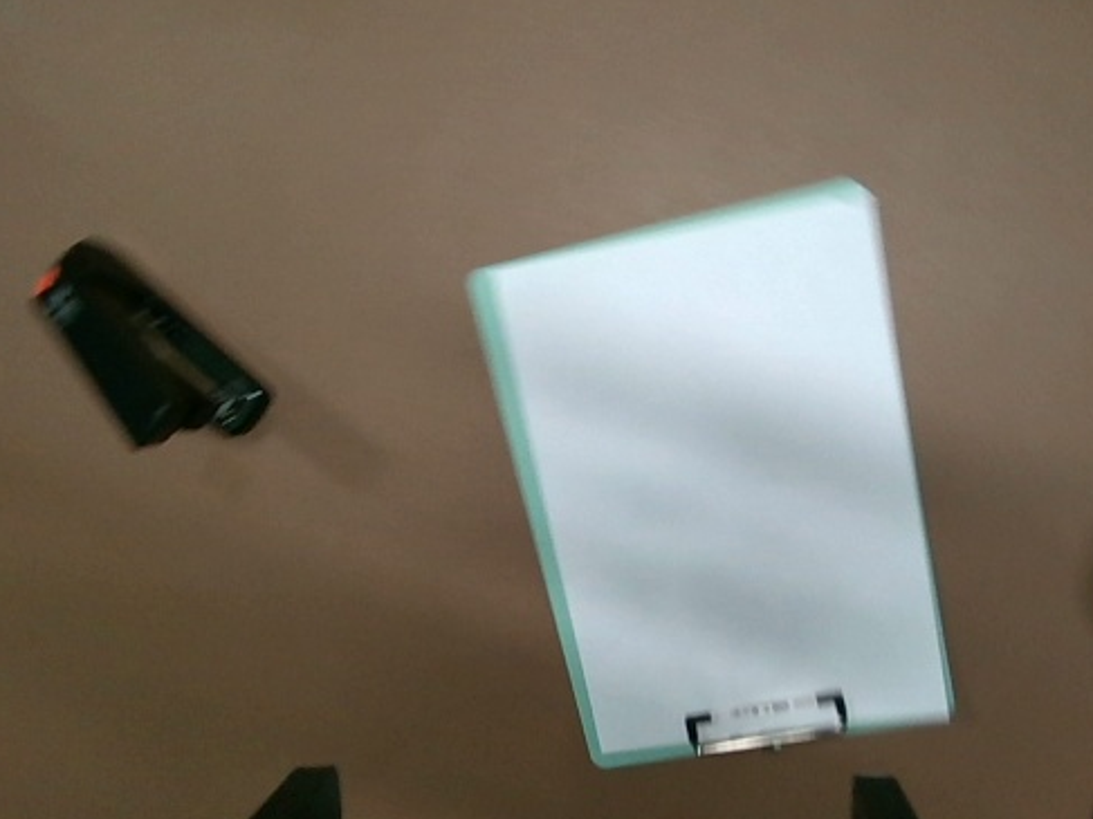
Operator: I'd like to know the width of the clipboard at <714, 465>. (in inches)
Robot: Somewhere near 8.7 in.
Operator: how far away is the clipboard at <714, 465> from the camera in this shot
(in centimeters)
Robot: Somewhere near 49.4 cm.
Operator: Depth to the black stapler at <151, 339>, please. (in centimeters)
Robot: The black stapler at <151, 339> sits about 47.9 cm away.
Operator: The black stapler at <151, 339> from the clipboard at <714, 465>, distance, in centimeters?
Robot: 32.2 cm
